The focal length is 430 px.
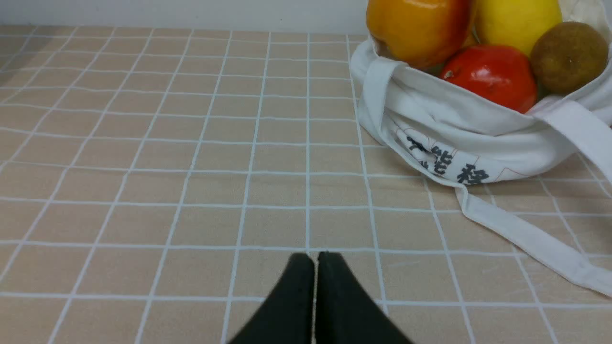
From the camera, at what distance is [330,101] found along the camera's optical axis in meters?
0.429

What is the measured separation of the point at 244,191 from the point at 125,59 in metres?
0.250

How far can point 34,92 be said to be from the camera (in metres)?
0.418

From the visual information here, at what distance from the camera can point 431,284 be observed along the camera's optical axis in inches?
10.79

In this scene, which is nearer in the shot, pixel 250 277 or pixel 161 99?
pixel 250 277

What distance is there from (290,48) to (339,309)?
46.1 cm

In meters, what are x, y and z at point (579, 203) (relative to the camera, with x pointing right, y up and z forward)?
(0.207, -0.020, 0.331)

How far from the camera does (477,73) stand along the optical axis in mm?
318

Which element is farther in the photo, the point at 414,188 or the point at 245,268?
the point at 414,188

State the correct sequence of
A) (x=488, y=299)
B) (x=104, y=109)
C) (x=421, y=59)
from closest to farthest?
(x=488, y=299)
(x=421, y=59)
(x=104, y=109)

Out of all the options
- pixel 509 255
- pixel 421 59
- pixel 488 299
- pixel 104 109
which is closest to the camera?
pixel 488 299

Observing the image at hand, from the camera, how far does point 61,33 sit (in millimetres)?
516

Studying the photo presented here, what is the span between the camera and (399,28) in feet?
1.062

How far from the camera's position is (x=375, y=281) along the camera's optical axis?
0.274m

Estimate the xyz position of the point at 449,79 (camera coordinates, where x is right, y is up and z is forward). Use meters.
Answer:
(0.109, 0.075, 0.333)

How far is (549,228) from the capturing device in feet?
1.021

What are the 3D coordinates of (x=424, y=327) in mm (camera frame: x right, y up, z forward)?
(68, -87, 252)

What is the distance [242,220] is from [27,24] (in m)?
0.430

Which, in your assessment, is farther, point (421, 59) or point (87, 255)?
point (421, 59)

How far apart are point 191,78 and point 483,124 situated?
292 mm

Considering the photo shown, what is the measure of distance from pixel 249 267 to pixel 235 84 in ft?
0.761

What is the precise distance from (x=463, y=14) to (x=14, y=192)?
1.165 ft

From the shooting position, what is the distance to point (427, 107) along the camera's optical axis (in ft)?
1.089
